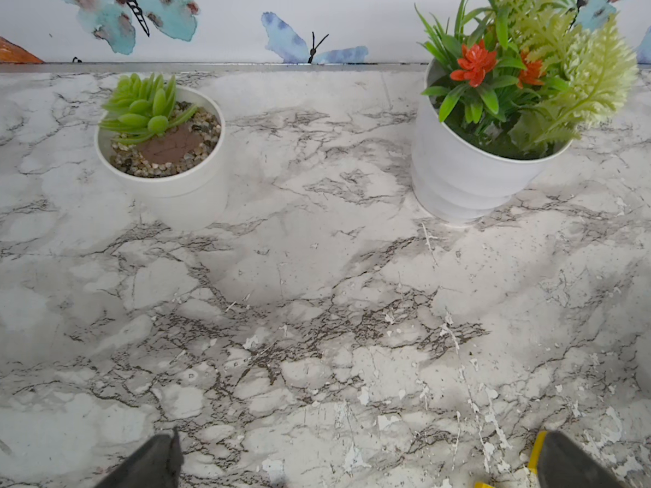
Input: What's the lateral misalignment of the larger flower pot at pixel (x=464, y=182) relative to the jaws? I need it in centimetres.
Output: Right 9.5 centimetres.
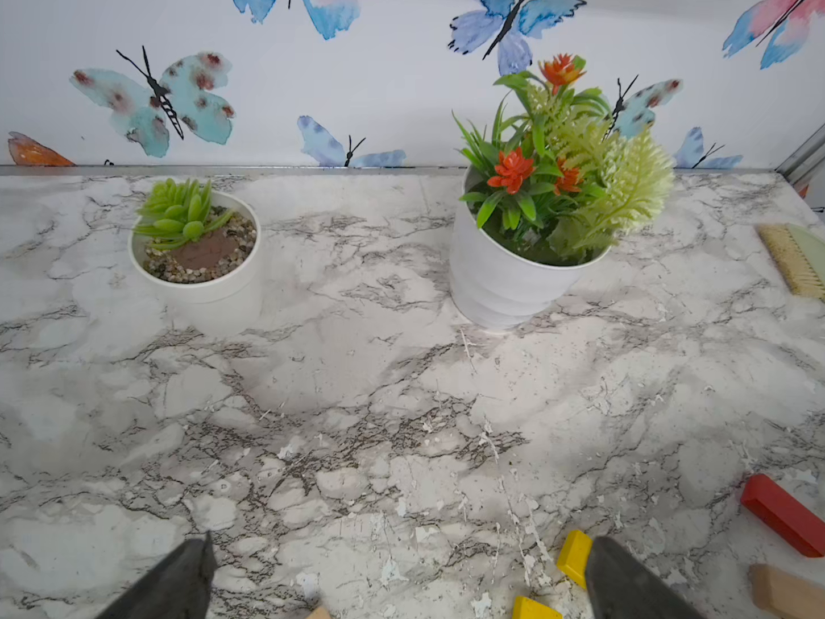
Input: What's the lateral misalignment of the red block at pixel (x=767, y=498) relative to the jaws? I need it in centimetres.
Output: Right 32.2 centimetres.
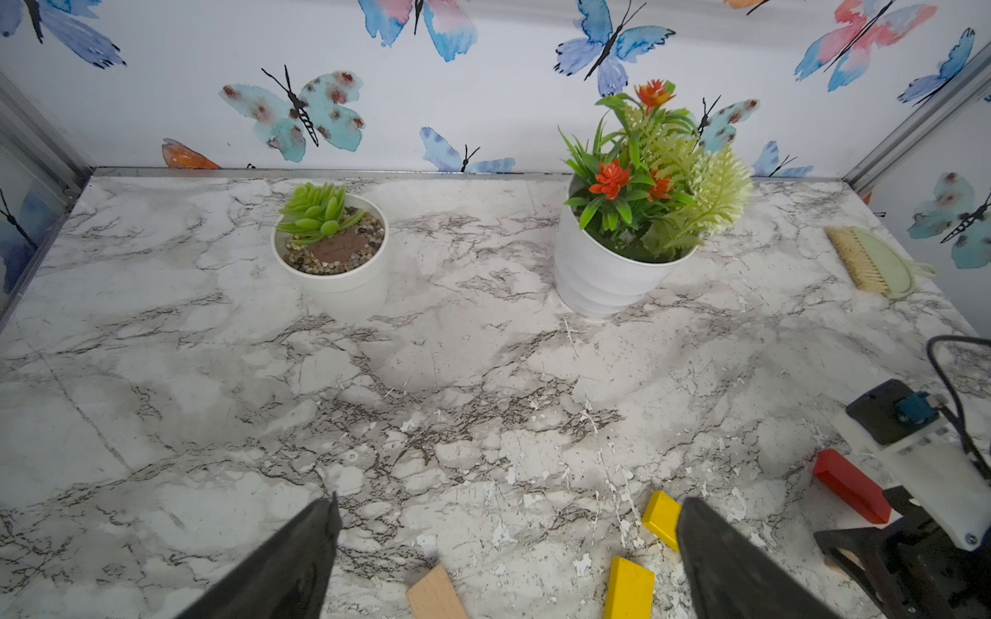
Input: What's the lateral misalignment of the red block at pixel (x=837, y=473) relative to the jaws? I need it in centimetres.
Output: Right 32.0 centimetres.
